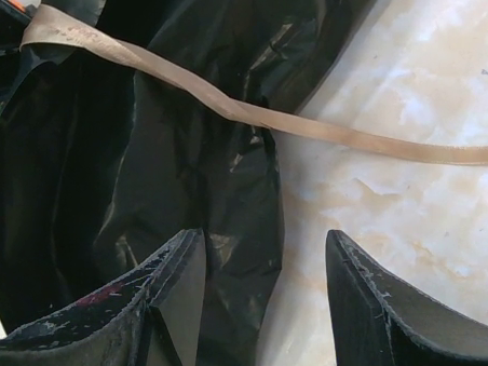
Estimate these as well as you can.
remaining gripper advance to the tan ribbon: 3.9 in.
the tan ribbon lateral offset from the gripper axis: 3.6 in left.
